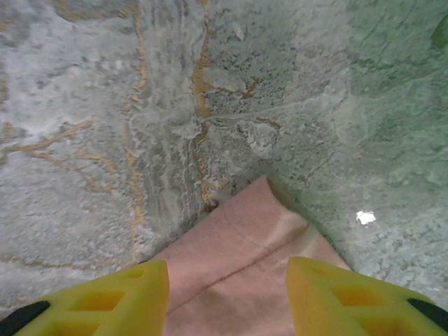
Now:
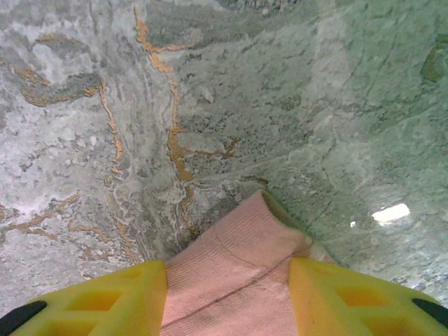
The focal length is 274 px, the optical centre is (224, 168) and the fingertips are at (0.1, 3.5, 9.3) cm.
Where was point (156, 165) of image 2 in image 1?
[177, 97]
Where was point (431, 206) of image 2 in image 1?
[420, 166]
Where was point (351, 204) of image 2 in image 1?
[351, 157]
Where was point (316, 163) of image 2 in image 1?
[326, 113]
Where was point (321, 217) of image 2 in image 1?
[323, 167]
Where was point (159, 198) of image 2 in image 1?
[174, 132]
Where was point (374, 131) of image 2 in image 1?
[382, 88]
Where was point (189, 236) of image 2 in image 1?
[196, 174]
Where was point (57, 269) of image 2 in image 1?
[55, 198]
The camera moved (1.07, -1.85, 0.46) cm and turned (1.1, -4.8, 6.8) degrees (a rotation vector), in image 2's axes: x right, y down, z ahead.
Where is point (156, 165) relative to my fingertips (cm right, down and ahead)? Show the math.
Match in image 1: (177, 97)
Lens distortion: small
Corrected for the turn = (177, 97) rotated by (-1.1, 4.8, -6.8) degrees = (193, 108)
Disparity in y = 108 - 165 = -57 px
Pixels from centre = 108 - 168 = -60 px
Depth = (focal length * move down - pixels from centre * move ahead) / disparity = (274 * (-1.85) - (-60) * 0.46) / (-57) = (-506.9 - (-27.6)) / (-57) = -479.3 / (-57) = 8.4 cm
Right of the camera = (x - centre x) * depth / focal length = (156 - 224) * 8.4 / 274 = -2.1 cm
Down from the camera = (y - centre y) * depth / focal length = (165 - 168) * 8.4 / 274 = -0.1 cm
Offset = (right, down, depth) - fingertips = (-2.1, -0.1, 8.4) - (0.1, 3.5, 9.3) = (-2.2, -3.6, -0.9) cm
Between the fingers? no
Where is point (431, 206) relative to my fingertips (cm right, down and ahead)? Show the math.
Match in image 1: (420, 166)
Lens distortion: small
Corrected for the turn = (420, 166) rotated by (-1.1, 4.8, -6.8) degrees = (455, 145)
Disparity in y = 145 - 206 = -61 px
Pixels from centre = 145 - 168 = -23 px
Depth = (focal length * move down - pixels from centre * move ahead) / disparity = (274 * (-1.85) - (-23) * 0.46) / (-61) = (-506.9 - (-10.58)) / (-61) = -496.32 / (-61) = 8.1 cm
Right of the camera = (x - centre x) * depth / focal length = (431 - 224) * 8.1 / 274 = 6.1 cm
Down from the camera = (y - centre y) * depth / focal length = (206 - 168) * 8.1 / 274 = 1.1 cm
Offset = (right, down, depth) - fingertips = (6.1, 1.1, 8.1) - (0.1, 3.5, 9.3) = (6.0, -2.4, -1.2) cm
Between the fingers? no
